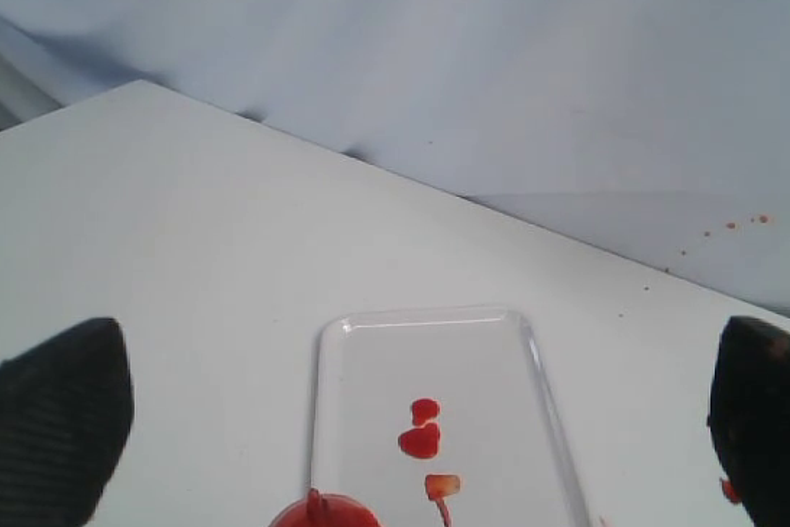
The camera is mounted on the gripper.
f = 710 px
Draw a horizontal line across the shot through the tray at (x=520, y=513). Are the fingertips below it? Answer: No.
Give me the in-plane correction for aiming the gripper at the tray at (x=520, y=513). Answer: Go 0.080 metres right and 0.305 metres down.
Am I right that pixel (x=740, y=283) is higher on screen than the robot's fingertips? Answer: Yes.
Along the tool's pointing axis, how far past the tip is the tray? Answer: Something like 0.296 metres.
